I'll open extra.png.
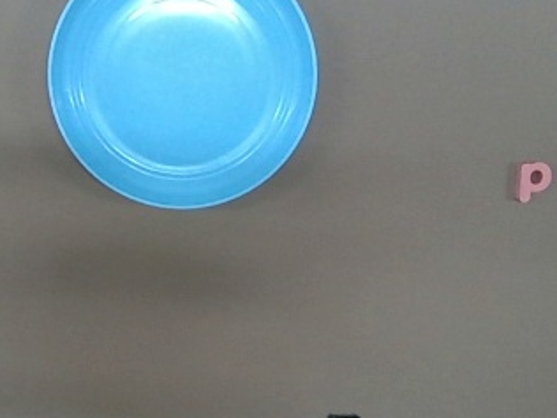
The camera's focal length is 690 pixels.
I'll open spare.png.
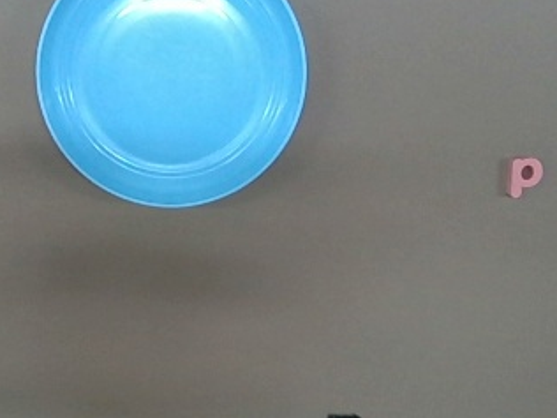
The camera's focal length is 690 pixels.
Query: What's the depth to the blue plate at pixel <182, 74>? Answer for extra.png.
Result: It's 51 cm away.
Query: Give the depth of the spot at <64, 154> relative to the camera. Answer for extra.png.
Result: 51 cm or so.
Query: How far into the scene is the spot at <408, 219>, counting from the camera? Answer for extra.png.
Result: Approximately 58 cm.
